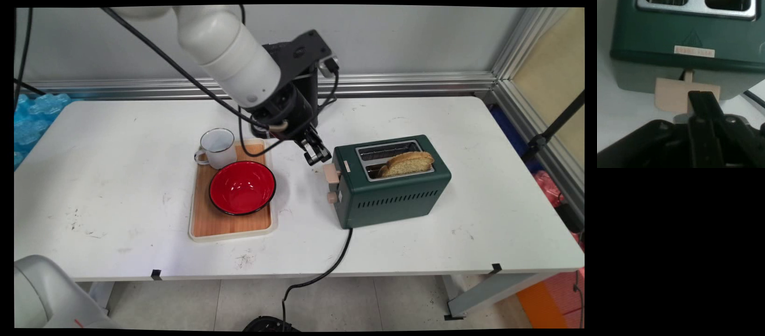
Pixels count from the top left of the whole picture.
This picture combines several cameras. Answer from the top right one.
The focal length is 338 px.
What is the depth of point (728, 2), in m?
0.295
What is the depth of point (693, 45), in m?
0.254
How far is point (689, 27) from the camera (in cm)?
25.8
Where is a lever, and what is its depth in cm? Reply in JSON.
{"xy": [675, 97], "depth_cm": 25.8}
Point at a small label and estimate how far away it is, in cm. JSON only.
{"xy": [694, 51], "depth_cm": 25.2}
